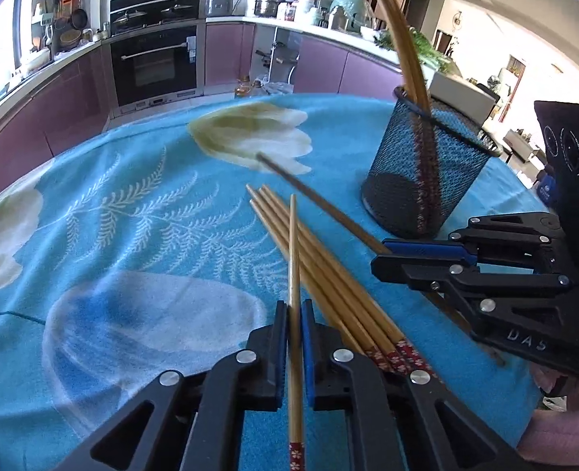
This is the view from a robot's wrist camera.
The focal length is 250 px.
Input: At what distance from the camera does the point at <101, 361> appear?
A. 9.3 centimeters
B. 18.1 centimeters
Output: A
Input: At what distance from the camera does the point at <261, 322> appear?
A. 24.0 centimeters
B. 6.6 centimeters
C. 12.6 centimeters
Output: C
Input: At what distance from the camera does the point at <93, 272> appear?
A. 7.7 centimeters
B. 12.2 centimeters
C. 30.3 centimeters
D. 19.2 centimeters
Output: B
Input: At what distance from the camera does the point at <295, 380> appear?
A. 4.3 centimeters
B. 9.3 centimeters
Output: B
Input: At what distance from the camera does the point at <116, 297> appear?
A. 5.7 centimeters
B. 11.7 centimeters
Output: B
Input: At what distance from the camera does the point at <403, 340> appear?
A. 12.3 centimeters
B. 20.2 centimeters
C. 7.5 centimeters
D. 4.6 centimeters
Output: A
